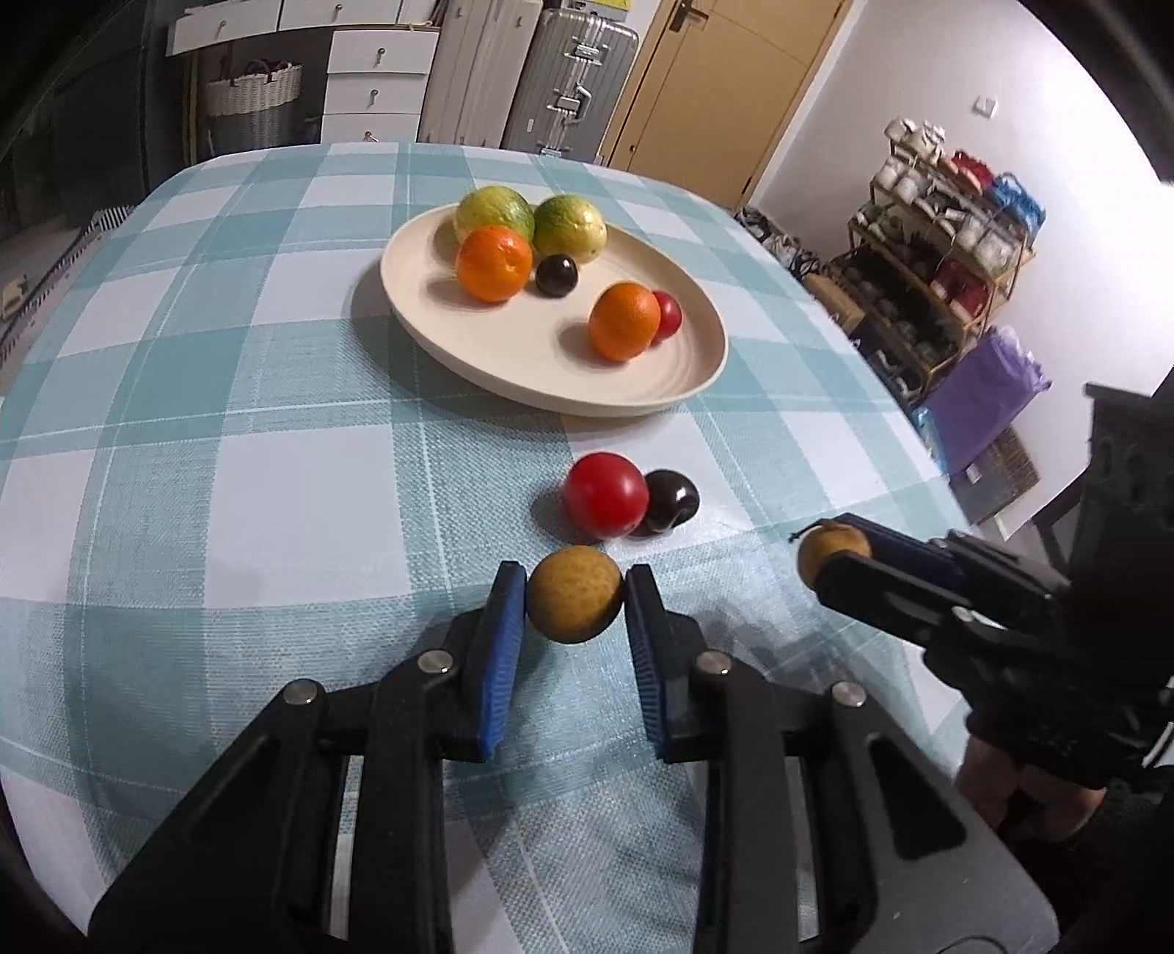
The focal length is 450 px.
Seen from the camera, the offset of the round cream plate @ (527,349) from the large orange @ (495,260) is 1.6 cm right, 4.4 cm down and 1.1 cm forward.
Vertical direction of the red fruit @ (605,492) from the large orange @ (495,260) in the frame: down
